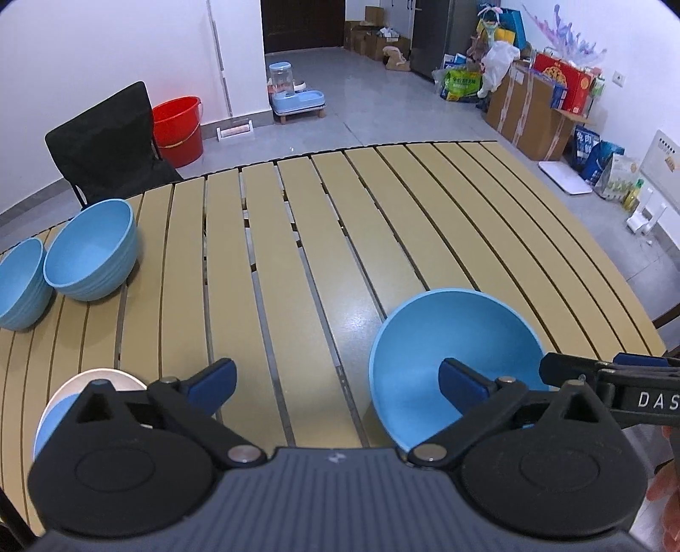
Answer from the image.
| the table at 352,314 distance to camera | 32.2 centimeters |
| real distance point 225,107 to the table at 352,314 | 163.0 centimeters |
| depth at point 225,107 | 144.8 centimeters |
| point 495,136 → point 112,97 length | 197.1 centimeters |
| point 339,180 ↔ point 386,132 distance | 132.4 centimeters |
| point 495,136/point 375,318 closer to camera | point 375,318 |
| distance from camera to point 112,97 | 63.5 centimeters |
